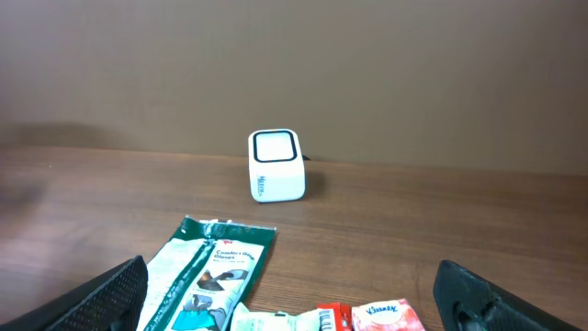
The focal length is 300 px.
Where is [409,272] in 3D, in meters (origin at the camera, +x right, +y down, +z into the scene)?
(0.137, 0.125, 0.344)

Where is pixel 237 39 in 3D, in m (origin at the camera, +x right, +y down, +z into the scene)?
(-0.102, -0.240, 0.567)

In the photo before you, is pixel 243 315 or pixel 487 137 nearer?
pixel 243 315

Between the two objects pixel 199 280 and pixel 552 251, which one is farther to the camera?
pixel 552 251

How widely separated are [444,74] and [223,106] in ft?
1.411

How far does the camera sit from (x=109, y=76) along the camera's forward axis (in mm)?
656

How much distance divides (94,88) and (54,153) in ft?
0.657

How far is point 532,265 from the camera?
34.9 cm

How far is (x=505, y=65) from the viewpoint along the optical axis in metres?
0.499

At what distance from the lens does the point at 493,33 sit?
482 mm

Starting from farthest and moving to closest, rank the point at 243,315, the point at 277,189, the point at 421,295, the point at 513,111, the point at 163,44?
the point at 163,44 > the point at 513,111 > the point at 277,189 > the point at 421,295 > the point at 243,315

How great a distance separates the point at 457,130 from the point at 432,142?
48 millimetres

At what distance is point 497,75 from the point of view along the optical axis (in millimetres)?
507

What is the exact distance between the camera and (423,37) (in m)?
0.504

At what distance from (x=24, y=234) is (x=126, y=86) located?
35.8 centimetres

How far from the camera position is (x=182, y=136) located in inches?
27.02

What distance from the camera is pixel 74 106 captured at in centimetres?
70.8

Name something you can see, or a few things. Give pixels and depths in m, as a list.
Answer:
- red tissue pack (386, 316): 0.272 m
- green glove packet (207, 275): 0.330 m
